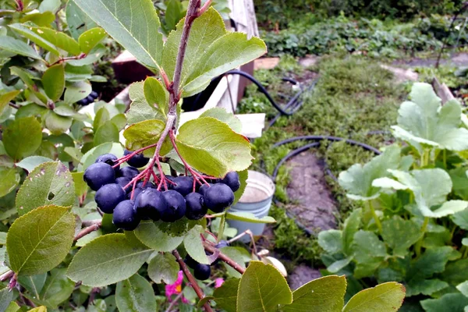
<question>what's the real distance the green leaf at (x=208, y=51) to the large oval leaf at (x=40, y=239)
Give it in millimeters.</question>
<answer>107</answer>
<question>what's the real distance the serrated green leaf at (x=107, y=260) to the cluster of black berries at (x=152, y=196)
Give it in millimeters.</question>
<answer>43</answer>
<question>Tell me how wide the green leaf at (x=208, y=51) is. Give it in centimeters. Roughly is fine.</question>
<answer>3</answer>
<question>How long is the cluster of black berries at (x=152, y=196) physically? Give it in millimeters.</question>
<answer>64</answer>
